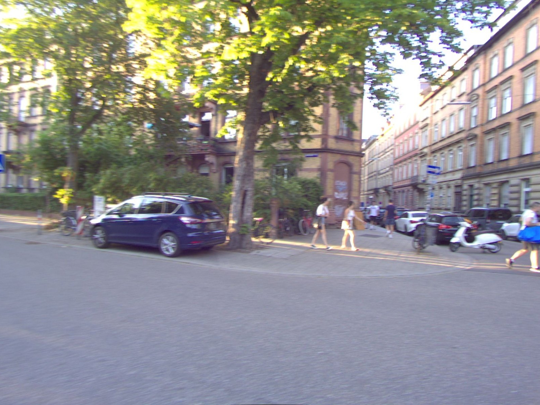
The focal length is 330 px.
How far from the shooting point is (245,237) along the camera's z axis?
10.8 m

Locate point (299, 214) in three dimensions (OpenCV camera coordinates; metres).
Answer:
(1.43, 0.57, 16.02)

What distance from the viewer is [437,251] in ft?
37.6

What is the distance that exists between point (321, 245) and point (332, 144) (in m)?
10.2

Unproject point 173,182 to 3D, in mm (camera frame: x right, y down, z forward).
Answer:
(-4556, -917, 15775)

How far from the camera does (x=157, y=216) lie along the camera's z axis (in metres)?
9.23

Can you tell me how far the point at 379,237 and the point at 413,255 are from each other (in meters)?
4.21

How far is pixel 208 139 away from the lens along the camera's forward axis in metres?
23.4

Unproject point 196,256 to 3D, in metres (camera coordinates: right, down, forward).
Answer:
(-1.98, 1.40, 9.00)

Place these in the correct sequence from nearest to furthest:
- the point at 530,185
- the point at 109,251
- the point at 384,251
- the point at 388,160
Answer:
the point at 109,251 → the point at 384,251 → the point at 530,185 → the point at 388,160

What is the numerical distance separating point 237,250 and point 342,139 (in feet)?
41.7

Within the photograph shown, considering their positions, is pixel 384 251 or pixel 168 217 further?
pixel 384 251

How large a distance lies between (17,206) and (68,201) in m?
10.6

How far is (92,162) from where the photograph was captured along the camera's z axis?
69.9ft

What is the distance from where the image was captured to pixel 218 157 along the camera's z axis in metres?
23.2

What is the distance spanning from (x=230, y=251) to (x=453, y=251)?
8104 mm

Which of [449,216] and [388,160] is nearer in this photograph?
[449,216]

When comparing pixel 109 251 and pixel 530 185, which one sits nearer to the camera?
pixel 109 251

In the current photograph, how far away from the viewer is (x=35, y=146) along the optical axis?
755 inches

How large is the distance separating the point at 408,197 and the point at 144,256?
46419 millimetres

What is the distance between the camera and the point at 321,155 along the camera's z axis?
1974cm

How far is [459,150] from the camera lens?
111 ft

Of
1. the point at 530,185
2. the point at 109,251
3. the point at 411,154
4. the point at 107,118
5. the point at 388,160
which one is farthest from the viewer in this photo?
the point at 388,160
